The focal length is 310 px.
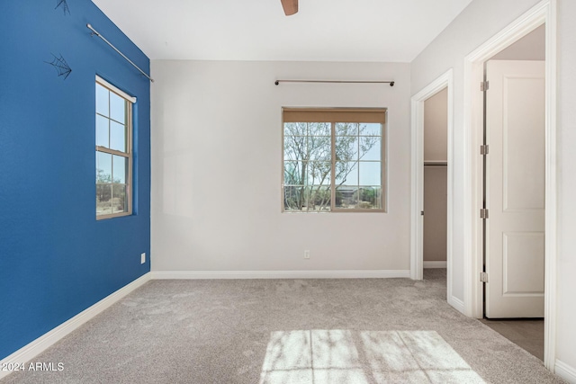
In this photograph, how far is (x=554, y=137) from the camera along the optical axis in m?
1.85

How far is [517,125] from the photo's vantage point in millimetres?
2625

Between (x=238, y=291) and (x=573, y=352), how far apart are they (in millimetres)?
2749

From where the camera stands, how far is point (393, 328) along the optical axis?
2486 millimetres

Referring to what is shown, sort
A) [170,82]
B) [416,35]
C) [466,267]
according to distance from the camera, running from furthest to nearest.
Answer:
[170,82]
[416,35]
[466,267]

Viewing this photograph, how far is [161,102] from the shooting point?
12.8 ft

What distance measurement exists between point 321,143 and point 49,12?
9.60 ft

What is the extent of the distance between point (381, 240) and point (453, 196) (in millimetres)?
1251

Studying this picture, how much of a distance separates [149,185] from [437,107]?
4.10m

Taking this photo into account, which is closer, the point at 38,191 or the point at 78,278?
the point at 38,191

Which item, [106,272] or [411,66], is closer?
[106,272]

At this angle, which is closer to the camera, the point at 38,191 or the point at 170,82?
the point at 38,191

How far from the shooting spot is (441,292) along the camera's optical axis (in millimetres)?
3375

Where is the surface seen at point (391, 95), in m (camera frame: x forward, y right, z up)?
(3.98, 1.35, 1.25)

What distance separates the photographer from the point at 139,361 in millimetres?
2006

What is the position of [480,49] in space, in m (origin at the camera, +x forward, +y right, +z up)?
(2.55, 1.60, 1.18)

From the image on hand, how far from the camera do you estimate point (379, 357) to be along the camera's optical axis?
2045mm

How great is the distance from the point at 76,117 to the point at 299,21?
85.7 inches

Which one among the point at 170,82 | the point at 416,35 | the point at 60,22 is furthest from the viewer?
the point at 170,82

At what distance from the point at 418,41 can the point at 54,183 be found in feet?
12.3

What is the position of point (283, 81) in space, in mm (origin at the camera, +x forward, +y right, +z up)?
(3904, -63, 1408)

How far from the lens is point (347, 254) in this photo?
13.1 ft

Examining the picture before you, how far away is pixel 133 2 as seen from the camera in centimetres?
271
